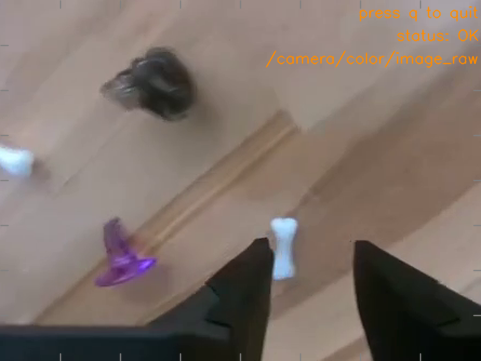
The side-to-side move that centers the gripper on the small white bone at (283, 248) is 0.4 in to the left.
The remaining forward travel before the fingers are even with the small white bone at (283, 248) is 1.1 in.
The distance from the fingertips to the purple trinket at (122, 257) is 3.1 in.
